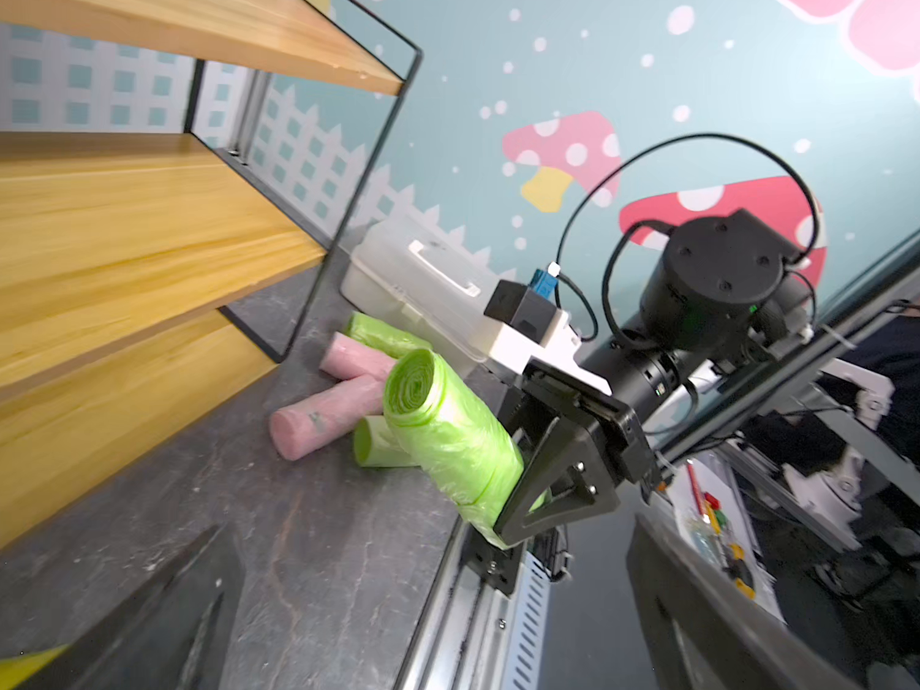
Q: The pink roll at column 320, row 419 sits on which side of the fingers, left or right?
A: Left.
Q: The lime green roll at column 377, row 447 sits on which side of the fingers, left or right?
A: Left.
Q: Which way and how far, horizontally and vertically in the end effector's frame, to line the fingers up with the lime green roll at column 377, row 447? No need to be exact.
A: 6 centimeters to the left; 24 centimeters down.
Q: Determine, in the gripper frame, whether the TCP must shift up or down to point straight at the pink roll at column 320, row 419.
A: Down.
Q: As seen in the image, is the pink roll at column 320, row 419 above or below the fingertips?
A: Above.
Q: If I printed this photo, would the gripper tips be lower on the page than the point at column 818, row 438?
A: Yes.
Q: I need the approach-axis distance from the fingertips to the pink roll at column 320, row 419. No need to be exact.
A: 28 centimeters.
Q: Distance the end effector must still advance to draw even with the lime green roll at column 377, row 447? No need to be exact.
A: 29 centimeters.
